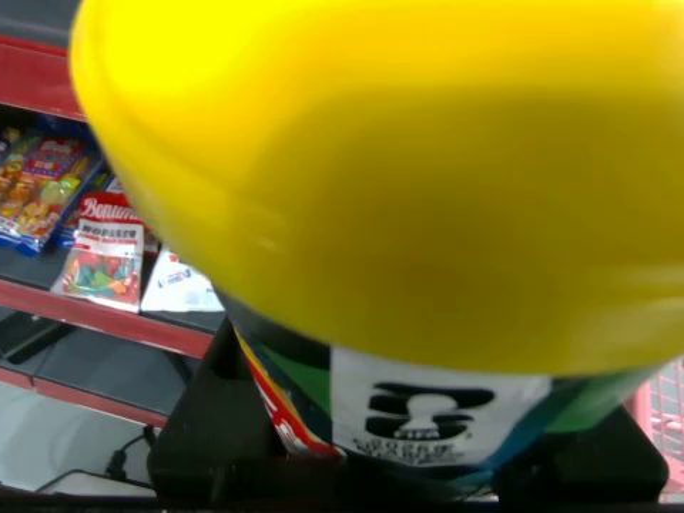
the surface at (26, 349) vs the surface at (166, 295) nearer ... The surface at (166, 295).
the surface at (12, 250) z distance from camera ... 67.1 cm.
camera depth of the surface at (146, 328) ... 64.0 cm.
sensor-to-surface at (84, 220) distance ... 66.8 cm.
